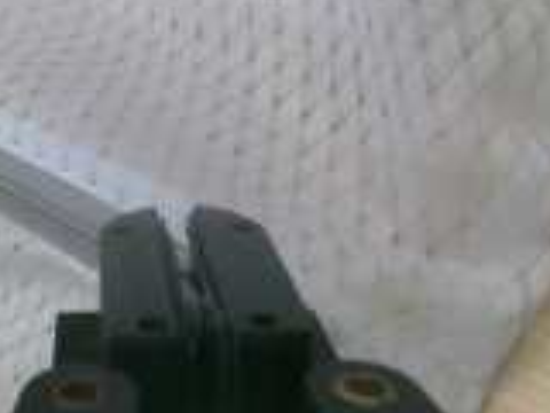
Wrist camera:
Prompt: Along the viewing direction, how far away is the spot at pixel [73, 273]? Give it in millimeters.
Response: 164

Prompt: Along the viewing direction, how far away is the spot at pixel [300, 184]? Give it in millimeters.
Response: 152

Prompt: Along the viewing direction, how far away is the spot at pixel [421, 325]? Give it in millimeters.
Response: 124

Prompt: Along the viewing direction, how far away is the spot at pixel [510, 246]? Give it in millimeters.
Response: 140

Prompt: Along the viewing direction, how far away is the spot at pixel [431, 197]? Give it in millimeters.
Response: 145

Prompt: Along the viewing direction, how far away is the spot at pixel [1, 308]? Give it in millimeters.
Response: 171

